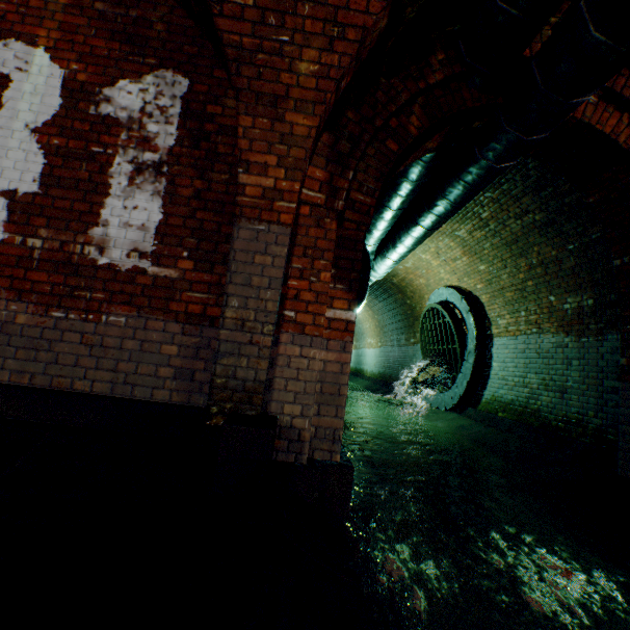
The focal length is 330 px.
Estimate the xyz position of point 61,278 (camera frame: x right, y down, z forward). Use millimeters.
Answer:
(-2099, -304, 2805)

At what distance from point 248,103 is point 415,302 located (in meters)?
10.1

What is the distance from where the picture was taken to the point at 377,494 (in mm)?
3371

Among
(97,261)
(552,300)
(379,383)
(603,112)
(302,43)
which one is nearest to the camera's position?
(302,43)

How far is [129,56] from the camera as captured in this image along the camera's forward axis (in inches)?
121

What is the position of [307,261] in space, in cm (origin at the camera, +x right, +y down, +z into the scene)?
(-6, -45, 284)

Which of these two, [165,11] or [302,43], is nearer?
[302,43]

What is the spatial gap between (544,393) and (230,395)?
5649 mm

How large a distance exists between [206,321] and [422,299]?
31.3 feet

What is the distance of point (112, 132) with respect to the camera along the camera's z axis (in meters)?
2.98

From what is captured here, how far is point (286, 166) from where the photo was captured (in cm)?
277

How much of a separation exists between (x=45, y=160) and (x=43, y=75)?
32.0 inches

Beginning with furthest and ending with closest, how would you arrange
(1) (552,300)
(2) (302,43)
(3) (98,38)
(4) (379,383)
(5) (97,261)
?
(4) (379,383), (1) (552,300), (3) (98,38), (5) (97,261), (2) (302,43)

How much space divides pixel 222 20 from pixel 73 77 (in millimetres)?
1530

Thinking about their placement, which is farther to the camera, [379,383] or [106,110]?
[379,383]

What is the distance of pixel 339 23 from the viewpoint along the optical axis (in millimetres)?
2559

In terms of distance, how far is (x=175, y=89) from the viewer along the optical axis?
3.06 meters

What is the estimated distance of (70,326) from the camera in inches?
109

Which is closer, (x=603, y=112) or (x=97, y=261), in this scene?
(x=97, y=261)

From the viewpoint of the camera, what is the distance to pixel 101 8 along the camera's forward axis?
3109 mm

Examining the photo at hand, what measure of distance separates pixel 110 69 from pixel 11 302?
2.23 metres

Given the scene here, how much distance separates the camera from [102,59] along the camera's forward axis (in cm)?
305

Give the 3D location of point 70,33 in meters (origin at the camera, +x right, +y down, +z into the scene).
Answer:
(-2.22, -2.56, 3.06)
